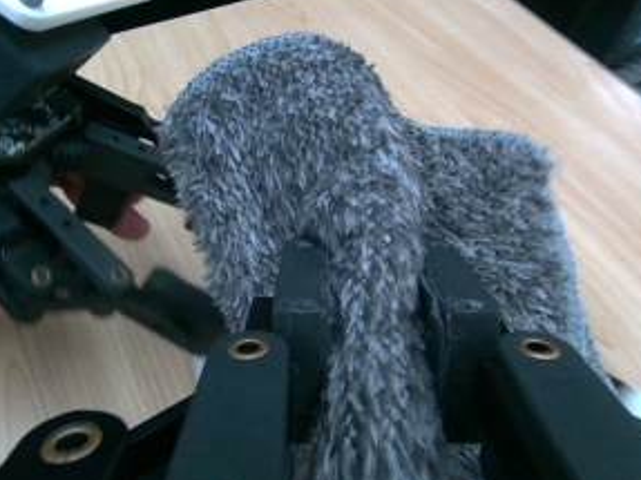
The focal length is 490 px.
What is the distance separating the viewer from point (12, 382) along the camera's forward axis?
244 mm

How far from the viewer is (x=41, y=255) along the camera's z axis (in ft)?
0.49

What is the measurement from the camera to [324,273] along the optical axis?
0.09 meters

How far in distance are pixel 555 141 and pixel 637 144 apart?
62 millimetres

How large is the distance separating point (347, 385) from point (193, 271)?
0.22 metres

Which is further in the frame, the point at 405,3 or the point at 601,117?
the point at 405,3

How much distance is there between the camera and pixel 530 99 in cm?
37.6

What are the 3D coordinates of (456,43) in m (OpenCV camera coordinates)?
(0.117, -0.169, 0.415)

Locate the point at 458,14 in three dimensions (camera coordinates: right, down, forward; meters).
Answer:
(0.127, -0.206, 0.442)

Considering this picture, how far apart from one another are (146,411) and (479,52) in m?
0.37

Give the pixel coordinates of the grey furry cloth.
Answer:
(322, 166)

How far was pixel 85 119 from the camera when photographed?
19.8 centimetres

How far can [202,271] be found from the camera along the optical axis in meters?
0.29

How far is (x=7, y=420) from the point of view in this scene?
23.4 cm

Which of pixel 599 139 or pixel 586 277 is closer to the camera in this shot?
pixel 586 277

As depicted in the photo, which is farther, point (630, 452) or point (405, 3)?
point (405, 3)

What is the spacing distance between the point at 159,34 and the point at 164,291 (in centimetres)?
32.6

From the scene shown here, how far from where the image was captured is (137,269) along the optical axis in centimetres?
28.5
